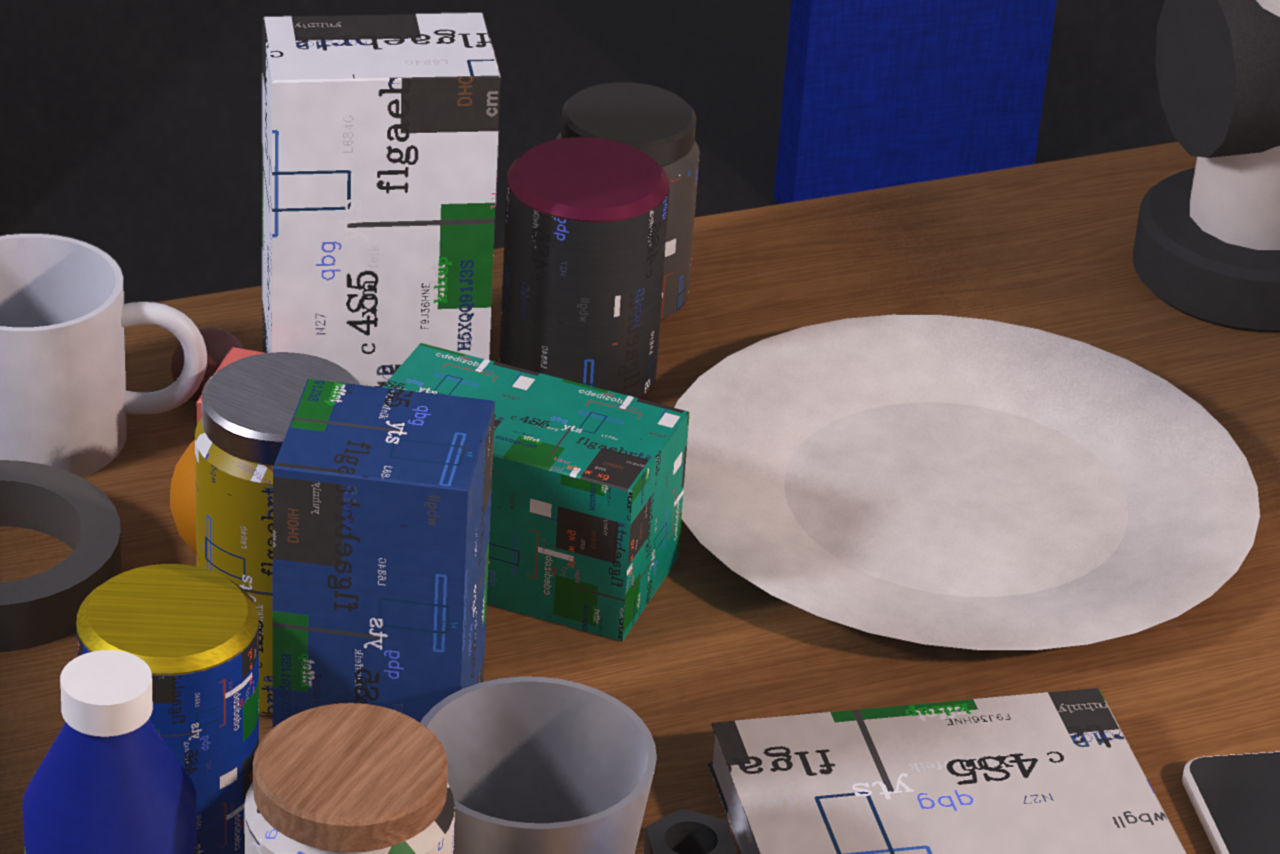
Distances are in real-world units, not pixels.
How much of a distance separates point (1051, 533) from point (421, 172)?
32.1 centimetres

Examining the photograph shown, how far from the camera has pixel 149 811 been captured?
118.8 cm

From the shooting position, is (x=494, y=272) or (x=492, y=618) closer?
(x=492, y=618)

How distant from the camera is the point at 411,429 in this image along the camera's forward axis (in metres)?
1.30

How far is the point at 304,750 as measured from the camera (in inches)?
47.11

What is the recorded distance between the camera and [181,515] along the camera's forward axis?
1503 millimetres

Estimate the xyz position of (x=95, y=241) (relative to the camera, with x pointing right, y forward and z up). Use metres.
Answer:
(-0.486, 3.176, 0.165)

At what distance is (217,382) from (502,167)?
1948 mm

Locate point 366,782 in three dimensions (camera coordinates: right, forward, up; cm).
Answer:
(-9.1, 118.4, -11.8)

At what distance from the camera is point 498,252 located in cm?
176.8

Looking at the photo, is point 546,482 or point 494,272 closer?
point 546,482

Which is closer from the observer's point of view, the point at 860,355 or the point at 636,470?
the point at 636,470

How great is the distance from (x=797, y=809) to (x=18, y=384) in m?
0.40

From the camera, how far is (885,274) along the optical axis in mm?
1771

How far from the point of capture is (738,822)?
1.40m

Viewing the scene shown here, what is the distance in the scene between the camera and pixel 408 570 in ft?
4.23

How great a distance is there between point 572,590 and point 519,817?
18.4 centimetres
